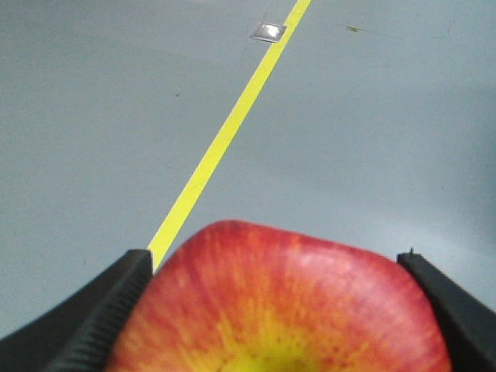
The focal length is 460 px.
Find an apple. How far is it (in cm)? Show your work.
Pixel: (260, 317)
Edges: (132, 314), (432, 314)
Size in the image = 432 - 132 = 300 px
True size ≈ 6.2 cm
Depth = focal length · true size / size in the image = 460 · 6.2 / 300 = 9.5 cm
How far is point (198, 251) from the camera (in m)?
0.10
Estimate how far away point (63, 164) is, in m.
1.47
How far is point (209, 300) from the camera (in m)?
0.09
